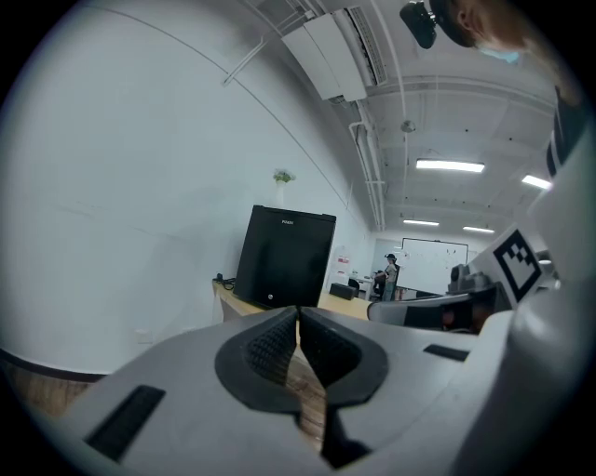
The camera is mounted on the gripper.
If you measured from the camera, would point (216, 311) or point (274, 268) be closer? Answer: Looks like point (274, 268).
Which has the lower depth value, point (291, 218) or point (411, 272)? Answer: Point (291, 218) is in front.
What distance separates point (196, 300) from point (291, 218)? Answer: My estimate is 767 millimetres.
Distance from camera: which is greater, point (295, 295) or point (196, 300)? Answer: It's point (196, 300).
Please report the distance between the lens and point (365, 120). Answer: Somewhere near 1453 millimetres.
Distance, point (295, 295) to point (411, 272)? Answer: They're about 2707 millimetres apart.
